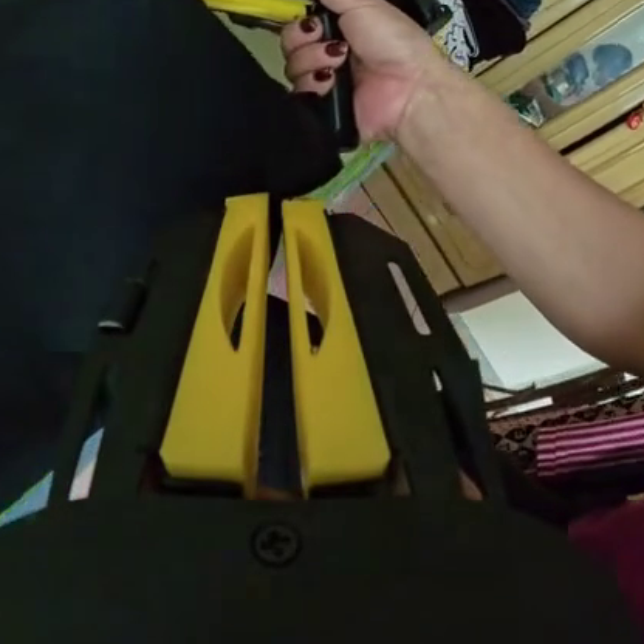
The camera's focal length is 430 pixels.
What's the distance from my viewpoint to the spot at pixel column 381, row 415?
76 millimetres, roughly.
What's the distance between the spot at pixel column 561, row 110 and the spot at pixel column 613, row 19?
They're about 377 millimetres apart.
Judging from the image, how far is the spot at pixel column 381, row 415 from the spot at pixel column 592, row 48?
approx 1639 millimetres
